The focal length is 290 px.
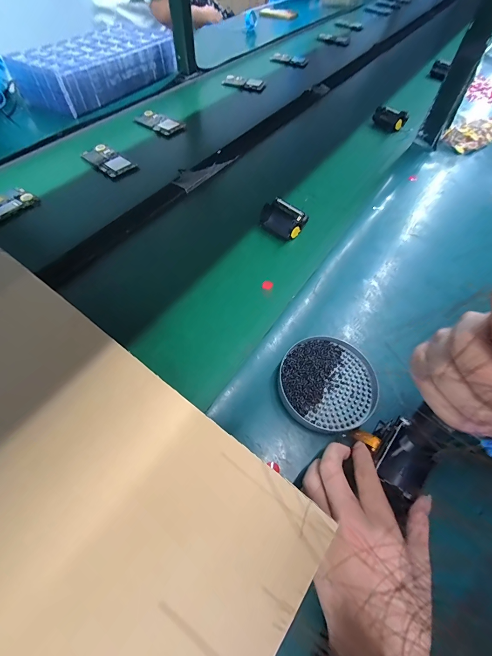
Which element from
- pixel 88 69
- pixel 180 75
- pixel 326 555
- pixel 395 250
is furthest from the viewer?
pixel 180 75

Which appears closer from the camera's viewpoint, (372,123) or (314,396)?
(314,396)

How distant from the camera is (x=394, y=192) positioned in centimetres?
57.8

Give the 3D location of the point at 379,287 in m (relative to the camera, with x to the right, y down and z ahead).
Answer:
(0.202, -0.061, 0.440)

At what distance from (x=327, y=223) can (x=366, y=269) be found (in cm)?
12.1

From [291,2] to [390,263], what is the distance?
2.015 metres

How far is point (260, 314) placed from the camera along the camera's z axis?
1.375 ft

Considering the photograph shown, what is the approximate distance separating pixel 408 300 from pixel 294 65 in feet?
3.258

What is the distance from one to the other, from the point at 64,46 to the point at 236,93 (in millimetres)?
458

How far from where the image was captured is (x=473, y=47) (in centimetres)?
52.2

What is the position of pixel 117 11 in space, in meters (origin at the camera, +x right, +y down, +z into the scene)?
(-0.494, -1.218, 1.115)

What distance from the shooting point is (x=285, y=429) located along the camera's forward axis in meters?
0.328

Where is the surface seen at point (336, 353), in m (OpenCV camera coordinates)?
(0.115, 0.032, 0.367)

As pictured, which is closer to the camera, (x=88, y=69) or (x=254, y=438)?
(x=254, y=438)

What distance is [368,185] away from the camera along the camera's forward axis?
1.879 ft

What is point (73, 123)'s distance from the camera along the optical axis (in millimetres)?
701

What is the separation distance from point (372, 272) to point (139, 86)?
2.764 ft

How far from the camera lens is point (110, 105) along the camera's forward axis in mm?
757

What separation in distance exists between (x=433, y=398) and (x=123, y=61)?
1.020m

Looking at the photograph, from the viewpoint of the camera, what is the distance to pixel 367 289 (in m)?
0.437

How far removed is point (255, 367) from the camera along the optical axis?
14.19 inches

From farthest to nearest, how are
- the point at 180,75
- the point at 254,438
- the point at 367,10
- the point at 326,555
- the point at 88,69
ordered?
the point at 367,10 → the point at 180,75 → the point at 88,69 → the point at 254,438 → the point at 326,555

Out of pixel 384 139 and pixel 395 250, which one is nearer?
pixel 395 250
